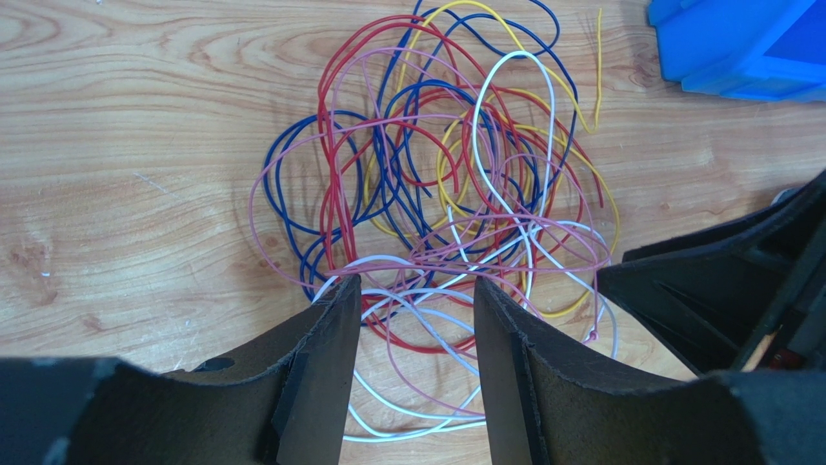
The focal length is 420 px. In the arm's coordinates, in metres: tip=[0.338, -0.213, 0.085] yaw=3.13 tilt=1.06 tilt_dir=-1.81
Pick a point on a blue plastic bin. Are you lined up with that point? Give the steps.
Blue plastic bin: pixel (741, 46)
Where the gripper would land, going straight down: (362, 291)
Offset right in the picture ~ 0.216 m
Offset up in the picture ~ 0.154 m
Picture right, in the arm's axes = (cos(yaw), sin(yaw)) = (cos(3.13), sin(3.13)) = (-1.000, 0.012)
Picture up, in the arm's axes = (-sin(yaw), cos(yaw)) = (-0.012, -1.000)
Move = offset right * picture right + offset up * picture up = 0.216 * (-1.000, 0.012) + 0.154 * (-0.012, -1.000) = (-0.218, -0.151) m
New position = tip + move = (0.338, -0.213) + (-0.218, -0.151) = (0.120, -0.364) m
Length of the move = sqrt((-0.218)**2 + (-0.151)**2) = 0.265 m
Lined up (within 0.02 m)? 0.265 >= 0.02, so no
